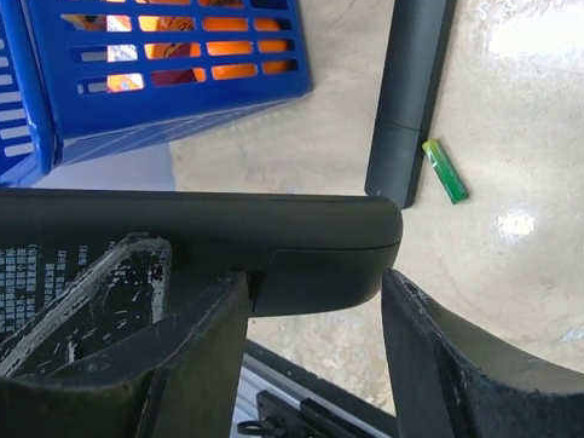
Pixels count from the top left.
To approach the green battery at column 446, row 173 from its side facing away from the gripper, should you come in from the left or right, in the camera's view? Answer in JSON.

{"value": "right"}

If horizontal pixel positions are counted from the image's right edge, is the green battery at column 446, row 173's value larger or smaller than the gripper's? Answer in JSON.

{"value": "smaller"}

